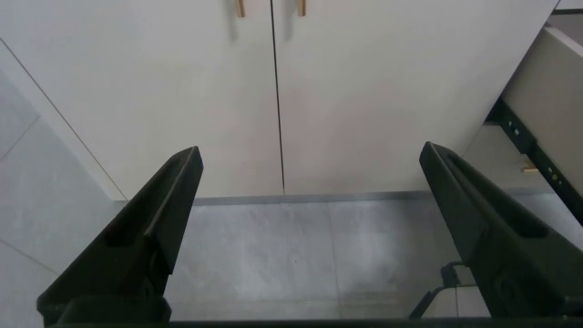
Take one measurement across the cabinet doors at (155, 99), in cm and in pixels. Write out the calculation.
True size ≈ 39.4 cm
Edges: (49, 99), (276, 99)
Size in the image = 276 − 49 = 227 px
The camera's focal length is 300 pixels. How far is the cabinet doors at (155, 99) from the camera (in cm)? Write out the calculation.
Distance from the camera = focal length × true size ÷ size in the image = 300 × 39.4 ÷ 227 = 52.1 cm
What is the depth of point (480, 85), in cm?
52.4
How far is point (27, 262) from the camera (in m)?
0.505
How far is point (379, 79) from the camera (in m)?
0.508
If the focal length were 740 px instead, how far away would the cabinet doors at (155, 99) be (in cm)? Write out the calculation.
Distance from the camera = focal length × true size ÷ size in the image = 740 × 39.4 ÷ 227 = 128.4 cm
